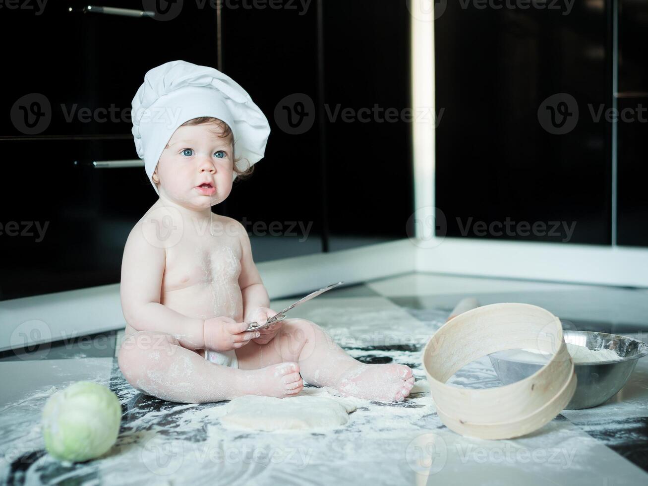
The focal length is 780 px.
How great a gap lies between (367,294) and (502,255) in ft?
1.47

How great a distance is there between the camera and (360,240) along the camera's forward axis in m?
2.08

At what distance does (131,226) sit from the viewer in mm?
1568

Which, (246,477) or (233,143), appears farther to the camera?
(233,143)

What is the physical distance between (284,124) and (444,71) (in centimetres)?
59

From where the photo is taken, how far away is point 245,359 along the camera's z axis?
1.22 m

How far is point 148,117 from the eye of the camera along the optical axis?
1.18m

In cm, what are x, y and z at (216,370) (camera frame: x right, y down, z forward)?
(-15, 18, 108)

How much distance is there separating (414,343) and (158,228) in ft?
1.76

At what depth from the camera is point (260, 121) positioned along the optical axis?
124 centimetres

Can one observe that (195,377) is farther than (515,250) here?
No

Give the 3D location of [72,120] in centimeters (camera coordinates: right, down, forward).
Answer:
(-47, -23, 146)

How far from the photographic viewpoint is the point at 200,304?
46.6 inches

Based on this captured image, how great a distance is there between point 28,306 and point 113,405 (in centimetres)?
67

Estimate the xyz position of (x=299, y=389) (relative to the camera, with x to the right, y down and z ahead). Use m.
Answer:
(-0.03, 0.20, 1.06)

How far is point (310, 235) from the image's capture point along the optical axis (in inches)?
76.1

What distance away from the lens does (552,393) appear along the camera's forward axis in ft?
3.01

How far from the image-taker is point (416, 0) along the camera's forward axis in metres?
2.25

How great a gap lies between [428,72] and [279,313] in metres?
1.36

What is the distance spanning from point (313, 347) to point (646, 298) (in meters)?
0.98

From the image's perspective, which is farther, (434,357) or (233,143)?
(233,143)

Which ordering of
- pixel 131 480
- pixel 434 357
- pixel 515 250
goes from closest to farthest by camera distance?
pixel 131 480, pixel 434 357, pixel 515 250

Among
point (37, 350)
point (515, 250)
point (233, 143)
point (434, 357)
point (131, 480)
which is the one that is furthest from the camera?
point (515, 250)
